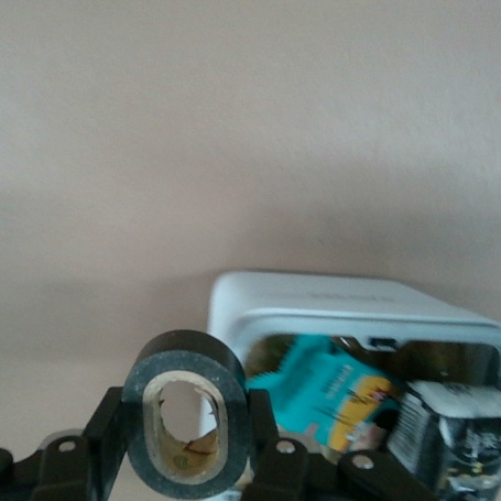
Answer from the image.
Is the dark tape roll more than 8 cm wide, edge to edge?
no

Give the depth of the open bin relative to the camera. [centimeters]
20.5 cm

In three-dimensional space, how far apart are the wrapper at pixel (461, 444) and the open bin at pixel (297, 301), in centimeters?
9.3 cm

